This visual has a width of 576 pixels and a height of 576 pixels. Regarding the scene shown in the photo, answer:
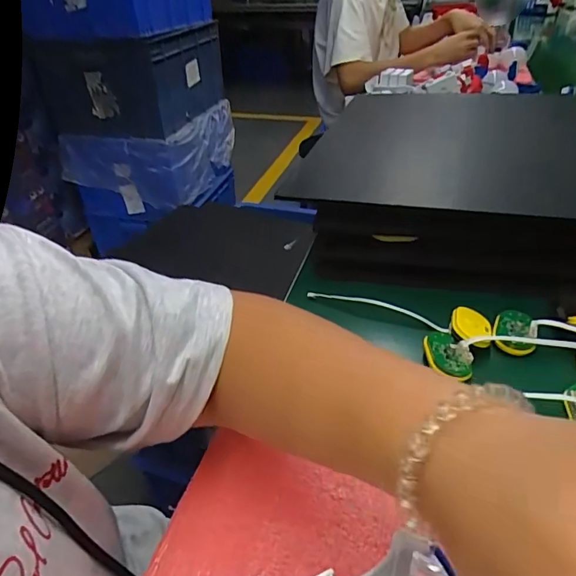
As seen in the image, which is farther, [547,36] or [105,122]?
[547,36]

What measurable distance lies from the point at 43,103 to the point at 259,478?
157.7 centimetres

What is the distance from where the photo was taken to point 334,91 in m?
1.43

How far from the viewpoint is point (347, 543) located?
27.1 cm

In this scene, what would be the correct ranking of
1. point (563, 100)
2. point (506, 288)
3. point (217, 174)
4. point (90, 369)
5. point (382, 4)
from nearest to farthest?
point (90, 369) < point (506, 288) < point (563, 100) < point (382, 4) < point (217, 174)

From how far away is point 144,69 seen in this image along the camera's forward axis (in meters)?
1.34

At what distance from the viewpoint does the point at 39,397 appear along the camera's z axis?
22.2 cm

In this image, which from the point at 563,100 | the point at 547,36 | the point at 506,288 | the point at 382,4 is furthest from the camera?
the point at 547,36

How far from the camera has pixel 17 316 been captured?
0.693ft

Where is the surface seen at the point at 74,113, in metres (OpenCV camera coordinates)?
(-0.683, -0.557, 1.468)

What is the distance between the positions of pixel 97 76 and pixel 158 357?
142.3cm

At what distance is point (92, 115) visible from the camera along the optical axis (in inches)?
57.32

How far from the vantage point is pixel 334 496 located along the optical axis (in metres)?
0.29

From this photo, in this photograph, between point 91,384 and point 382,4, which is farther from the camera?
point 382,4

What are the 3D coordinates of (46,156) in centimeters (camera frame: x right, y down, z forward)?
(-80.5, -43.7, 153.0)

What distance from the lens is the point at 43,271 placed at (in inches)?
9.04

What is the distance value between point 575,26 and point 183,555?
9.126 feet

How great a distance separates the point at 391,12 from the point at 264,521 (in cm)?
176.4

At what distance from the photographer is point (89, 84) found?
1411mm

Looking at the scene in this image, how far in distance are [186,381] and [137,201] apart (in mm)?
1419

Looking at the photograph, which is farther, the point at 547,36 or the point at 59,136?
the point at 547,36

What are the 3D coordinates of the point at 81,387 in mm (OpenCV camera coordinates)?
(-103, 50, 229)

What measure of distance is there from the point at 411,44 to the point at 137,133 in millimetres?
923
